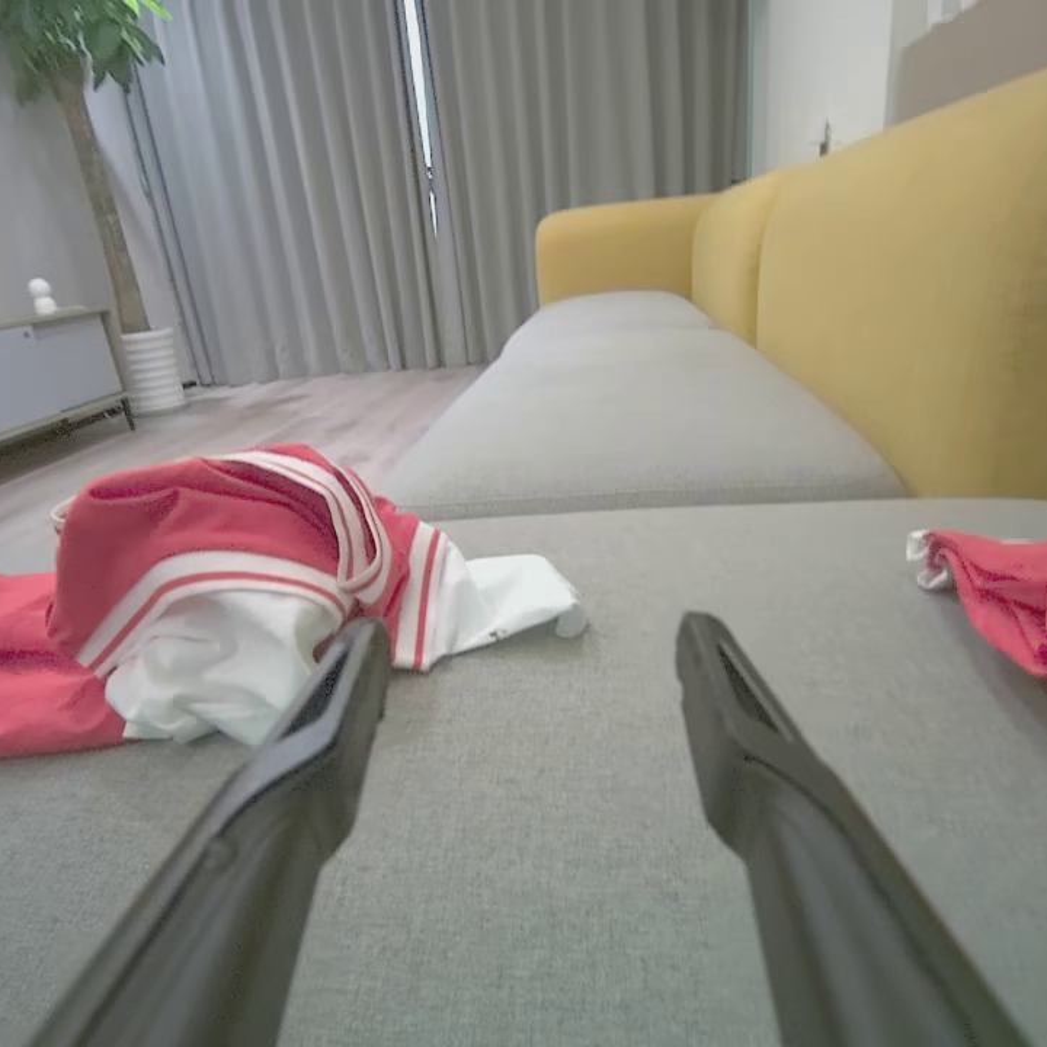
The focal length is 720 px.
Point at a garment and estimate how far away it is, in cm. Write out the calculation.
Pixel: (234, 550)
Endpoints: (172, 463), (213, 729)
Apparent size = √((213 - 172)² + (729 - 463)²) = 269 px
Physical size ≈ 11.0 cm
Distance = focal length × physical size / apparent size = 720 × 11.0 / 269 = 29.4 cm
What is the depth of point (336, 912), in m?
0.230
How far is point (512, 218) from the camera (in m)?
3.547
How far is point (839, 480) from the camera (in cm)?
68.4
